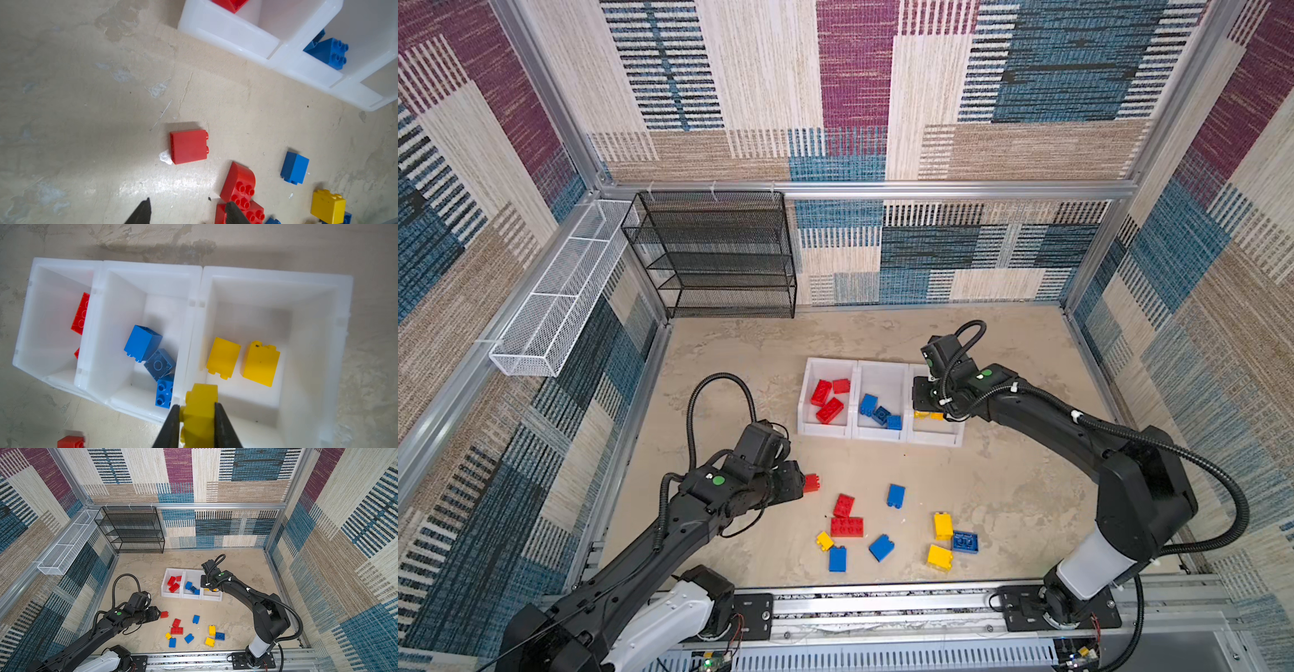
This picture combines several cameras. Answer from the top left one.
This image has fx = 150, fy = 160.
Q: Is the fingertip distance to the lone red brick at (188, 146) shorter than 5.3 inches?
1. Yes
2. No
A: 1. Yes
